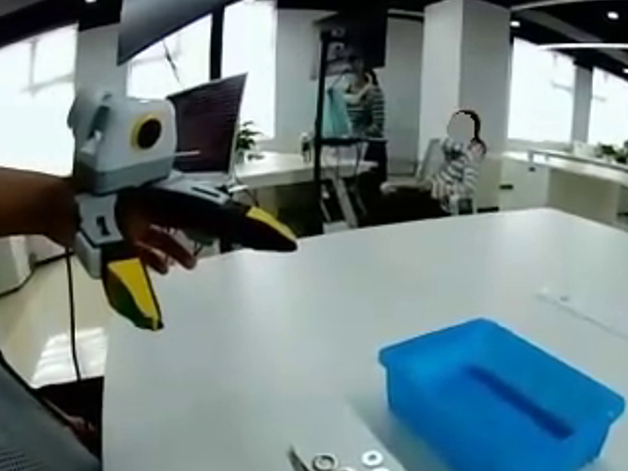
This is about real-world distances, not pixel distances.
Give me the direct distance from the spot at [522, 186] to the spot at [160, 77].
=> Best guess: 363 centimeters.
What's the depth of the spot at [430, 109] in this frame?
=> I'd estimate 438 centimeters.
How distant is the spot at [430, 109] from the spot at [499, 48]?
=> 106 centimeters or so.
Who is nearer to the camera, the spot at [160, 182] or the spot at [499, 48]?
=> That would be the spot at [160, 182].
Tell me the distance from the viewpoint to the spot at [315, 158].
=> Approximately 204 centimeters.
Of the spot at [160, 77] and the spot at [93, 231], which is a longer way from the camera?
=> The spot at [160, 77], I'd say.
